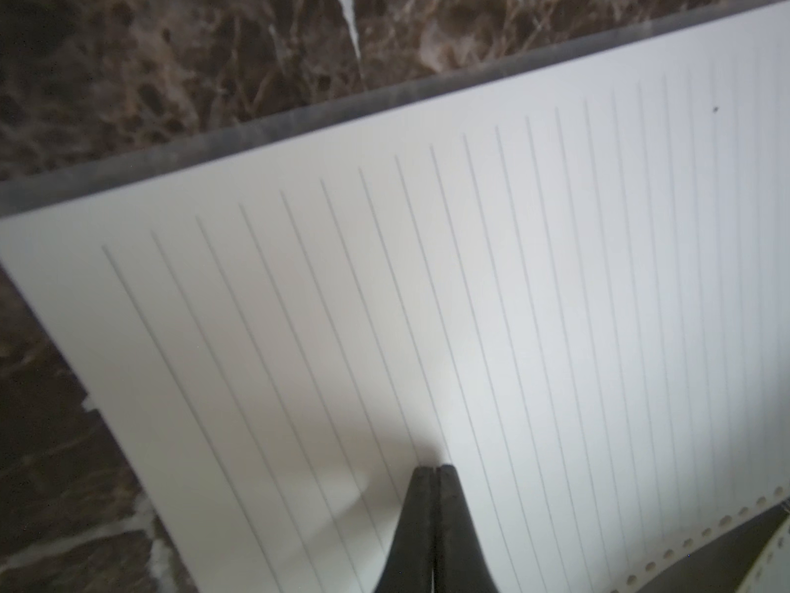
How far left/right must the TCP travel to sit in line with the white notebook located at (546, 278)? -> Best guess: 3.2 centimeters to the right.
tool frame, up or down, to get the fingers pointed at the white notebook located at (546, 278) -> To aim directly at the white notebook located at (546, 278), the end effector must shift, in its own frame, up.
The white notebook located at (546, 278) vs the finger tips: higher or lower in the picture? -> In the picture, the white notebook located at (546, 278) appears higher than the finger tips.
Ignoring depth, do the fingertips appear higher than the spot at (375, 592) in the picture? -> Yes.
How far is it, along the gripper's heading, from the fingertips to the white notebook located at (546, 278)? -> The white notebook located at (546, 278) is 2.3 centimeters ahead.
